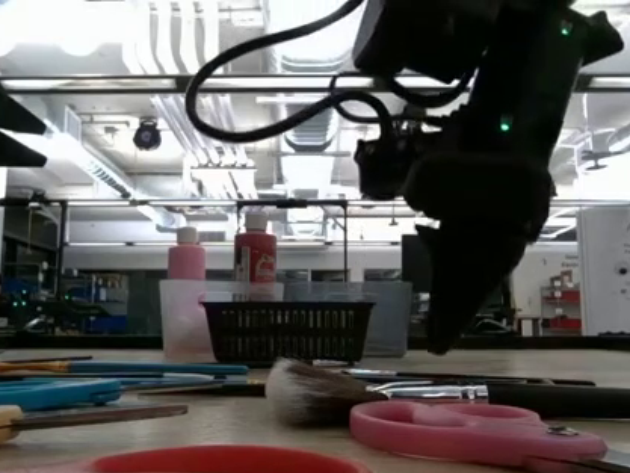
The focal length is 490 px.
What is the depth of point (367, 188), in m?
0.308
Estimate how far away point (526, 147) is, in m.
0.274
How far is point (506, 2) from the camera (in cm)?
27.6
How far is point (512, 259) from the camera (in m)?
0.256
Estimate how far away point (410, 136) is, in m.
0.287
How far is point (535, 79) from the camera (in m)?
0.271
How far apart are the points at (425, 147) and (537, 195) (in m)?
0.091
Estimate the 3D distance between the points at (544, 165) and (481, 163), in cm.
8.7
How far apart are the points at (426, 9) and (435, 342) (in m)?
0.182
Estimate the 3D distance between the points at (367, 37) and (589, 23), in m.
0.126
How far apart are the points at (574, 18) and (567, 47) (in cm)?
1.6
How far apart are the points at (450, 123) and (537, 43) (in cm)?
6.0
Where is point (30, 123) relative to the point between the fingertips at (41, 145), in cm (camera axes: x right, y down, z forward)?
0.9, -1.1, -3.6
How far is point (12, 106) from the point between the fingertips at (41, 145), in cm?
4.9
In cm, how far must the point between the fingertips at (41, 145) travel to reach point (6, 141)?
5.2
